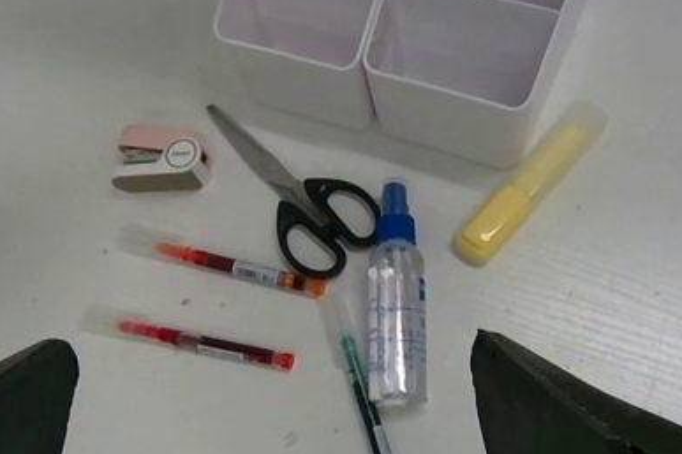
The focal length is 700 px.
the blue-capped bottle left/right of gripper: right
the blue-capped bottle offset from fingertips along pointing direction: 16 cm
